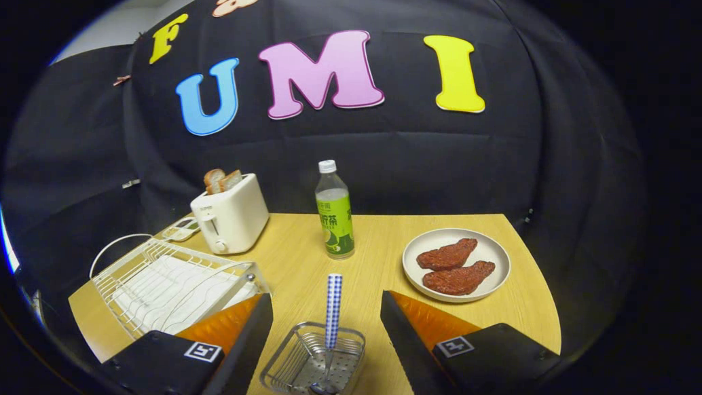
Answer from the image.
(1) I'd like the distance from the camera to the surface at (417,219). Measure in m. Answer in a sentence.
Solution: From the lens, the surface at (417,219) is about 0.523 m away.
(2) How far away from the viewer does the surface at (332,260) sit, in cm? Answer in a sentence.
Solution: From where the picture was taken, the surface at (332,260) is about 41.1 cm away.
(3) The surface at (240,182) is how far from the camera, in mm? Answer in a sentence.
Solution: The distance from the camera to the surface at (240,182) is 498 mm.
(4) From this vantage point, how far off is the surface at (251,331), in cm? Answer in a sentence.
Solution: Measured from the camera, the surface at (251,331) is 8.3 cm away.
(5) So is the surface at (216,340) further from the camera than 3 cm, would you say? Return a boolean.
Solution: true
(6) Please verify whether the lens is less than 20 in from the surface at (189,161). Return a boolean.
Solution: false
